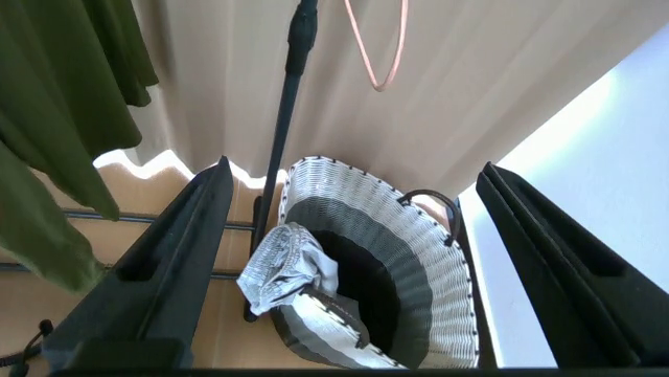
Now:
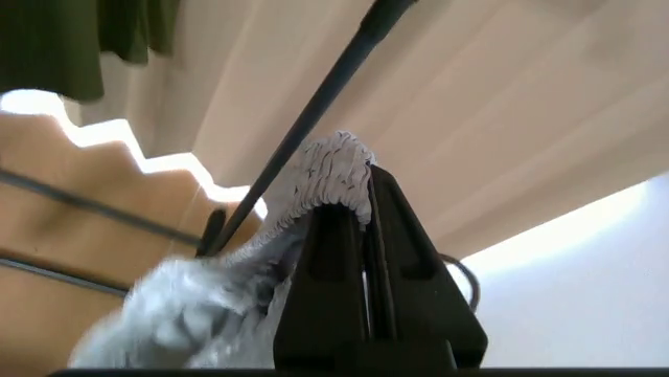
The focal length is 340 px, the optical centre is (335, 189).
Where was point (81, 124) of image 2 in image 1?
[140, 163]
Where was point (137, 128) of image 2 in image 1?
[178, 151]
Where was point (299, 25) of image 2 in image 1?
[266, 44]
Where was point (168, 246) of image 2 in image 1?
[231, 235]
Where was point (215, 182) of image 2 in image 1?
[251, 176]
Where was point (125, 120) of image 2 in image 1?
[170, 150]
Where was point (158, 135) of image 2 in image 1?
[194, 150]
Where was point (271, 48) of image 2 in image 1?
[252, 66]
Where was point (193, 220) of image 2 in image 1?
[243, 209]
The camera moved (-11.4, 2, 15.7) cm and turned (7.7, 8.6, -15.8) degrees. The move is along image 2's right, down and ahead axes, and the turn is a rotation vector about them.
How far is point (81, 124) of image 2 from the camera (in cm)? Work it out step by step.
Match in image 1: (140, 163)
Lens distortion: too large to triangulate
Estimated depth ≈ 73.0 cm
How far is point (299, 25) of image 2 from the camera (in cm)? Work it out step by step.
Match in image 1: (266, 44)
Lens distortion: small
With the camera's turn undone = (266, 44) rotated by (-7.7, -8.6, 15.8) degrees = (252, 71)
Disparity in x = 252 - 299 = -47 px
Pixels from centre = 252 - 335 = -83 px
Depth = (focal length · move right - pixels from centre · move ahead) / disparity = (340 · (-11.4) - (-83) · 15.7) / (-47) = (-3876 - (-1303.1)) / (-47) = -2572.9 / (-47) = 54.7 cm
